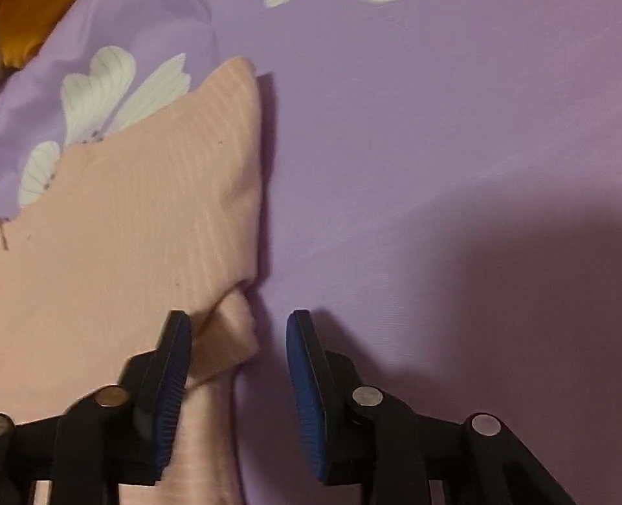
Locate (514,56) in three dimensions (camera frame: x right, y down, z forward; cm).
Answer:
(8.3, -7.3, 12.8)

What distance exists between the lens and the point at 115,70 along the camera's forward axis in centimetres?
27.5

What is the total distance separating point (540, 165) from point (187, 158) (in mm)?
148

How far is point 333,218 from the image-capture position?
14.1 cm

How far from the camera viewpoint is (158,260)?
0.518 ft

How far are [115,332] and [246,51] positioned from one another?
16.9cm

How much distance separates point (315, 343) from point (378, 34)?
143mm

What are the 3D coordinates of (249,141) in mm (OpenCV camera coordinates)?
(-24, -44, 154)

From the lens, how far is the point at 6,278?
244mm

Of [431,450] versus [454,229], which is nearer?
[431,450]

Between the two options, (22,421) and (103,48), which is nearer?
(22,421)

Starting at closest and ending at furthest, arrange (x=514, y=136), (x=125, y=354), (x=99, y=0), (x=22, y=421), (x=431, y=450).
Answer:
(x=431, y=450) → (x=514, y=136) → (x=125, y=354) → (x=22, y=421) → (x=99, y=0)

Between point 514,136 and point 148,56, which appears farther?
point 148,56

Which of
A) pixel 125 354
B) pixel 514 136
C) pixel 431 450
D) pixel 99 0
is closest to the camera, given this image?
pixel 431 450

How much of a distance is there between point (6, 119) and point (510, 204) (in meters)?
0.420

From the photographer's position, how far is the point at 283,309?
13.6 cm

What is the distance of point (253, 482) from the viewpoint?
0.114 metres

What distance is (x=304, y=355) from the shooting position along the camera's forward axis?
0.096 meters

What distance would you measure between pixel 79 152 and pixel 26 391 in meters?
0.171

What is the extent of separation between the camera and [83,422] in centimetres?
6.4

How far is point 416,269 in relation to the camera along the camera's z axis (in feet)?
0.395

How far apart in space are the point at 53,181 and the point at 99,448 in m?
0.280

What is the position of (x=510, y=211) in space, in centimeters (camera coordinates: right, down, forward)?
(6.2, -1.1, 11.2)
